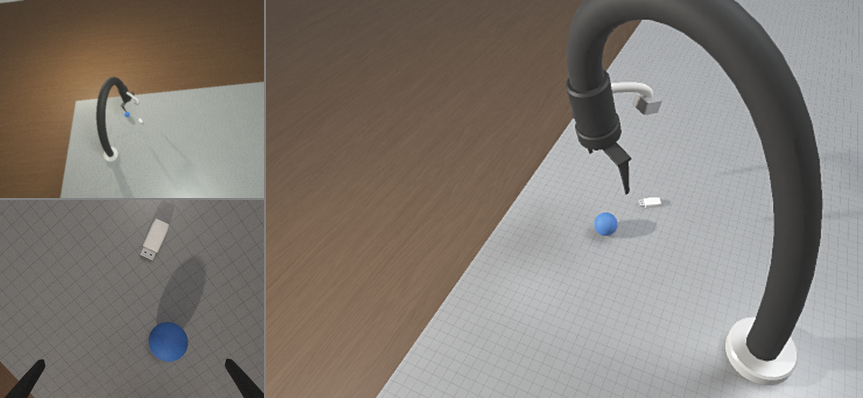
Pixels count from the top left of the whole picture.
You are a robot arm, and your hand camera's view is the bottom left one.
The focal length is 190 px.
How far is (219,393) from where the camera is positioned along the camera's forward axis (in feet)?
0.737

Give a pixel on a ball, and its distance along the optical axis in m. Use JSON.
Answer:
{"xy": [168, 342], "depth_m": 0.175}

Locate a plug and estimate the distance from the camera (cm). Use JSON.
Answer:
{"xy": [154, 238], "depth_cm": 18.6}

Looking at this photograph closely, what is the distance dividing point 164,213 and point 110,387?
0.678 feet

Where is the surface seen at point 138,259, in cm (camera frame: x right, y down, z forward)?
(0.7, -4.2, 19.9)

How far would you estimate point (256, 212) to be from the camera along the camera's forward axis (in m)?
0.187

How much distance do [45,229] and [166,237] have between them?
126mm

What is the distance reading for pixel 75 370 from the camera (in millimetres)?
226

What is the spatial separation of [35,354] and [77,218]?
163 millimetres

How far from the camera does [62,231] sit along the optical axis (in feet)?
0.647

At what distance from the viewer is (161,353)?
0.583 ft

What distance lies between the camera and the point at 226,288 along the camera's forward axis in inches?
7.94

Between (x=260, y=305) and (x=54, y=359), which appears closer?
(x=260, y=305)

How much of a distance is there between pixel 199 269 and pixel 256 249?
60mm

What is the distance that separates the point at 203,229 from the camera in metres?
0.192

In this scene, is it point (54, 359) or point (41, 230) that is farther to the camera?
point (54, 359)

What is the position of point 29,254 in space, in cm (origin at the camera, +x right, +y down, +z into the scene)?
(-11.0, -4.8, 20.2)

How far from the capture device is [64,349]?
0.221 m
